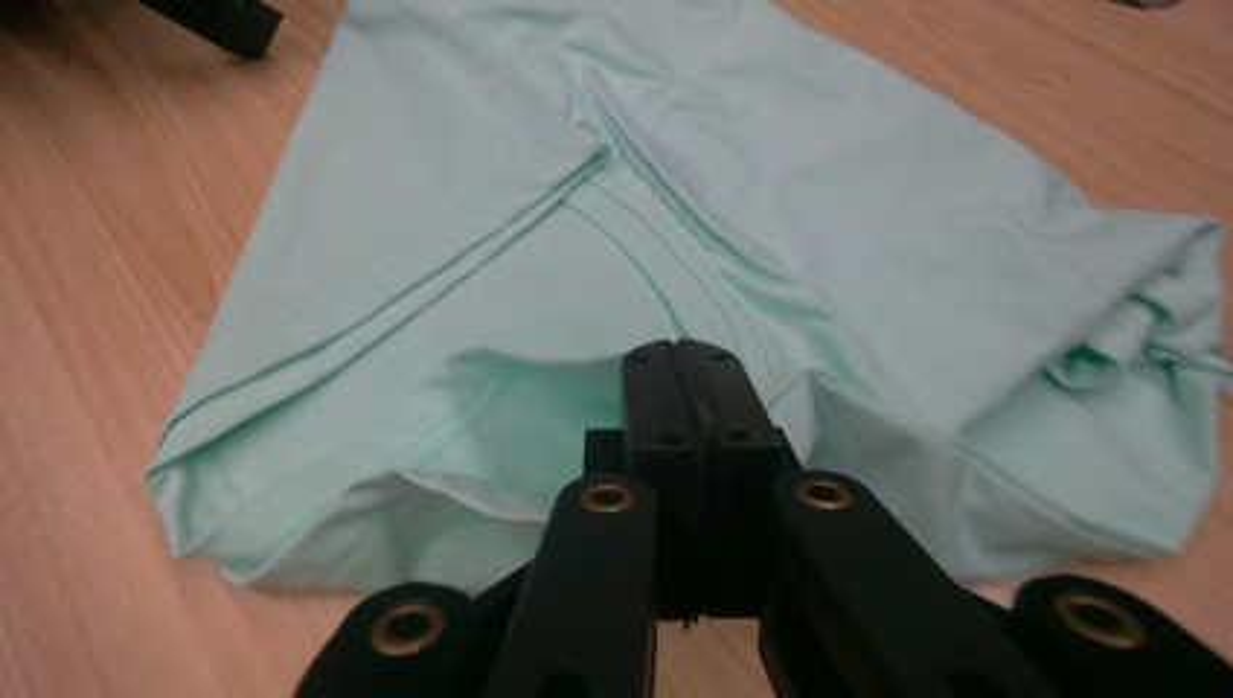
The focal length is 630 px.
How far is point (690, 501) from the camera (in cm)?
8.0
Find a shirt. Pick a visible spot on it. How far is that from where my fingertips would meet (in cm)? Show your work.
Where the fingertips would meet: at (665, 385), depth ≈ 11.2 cm
Shirt: at (812, 205), depth ≈ 21.2 cm
Ahead = object depth − fingertip depth = 21.2 − 11.2 = 10.0 cm
Right of the fingertips ≈ 5.7 cm
Down from the fingertips ≈ -5.5 cm
Distance = √(ahead² + right² + down²) = √(10.0² + 5.7² + (-5.5)²) = 12.8 cm
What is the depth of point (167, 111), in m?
0.227
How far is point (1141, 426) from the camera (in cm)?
17.6
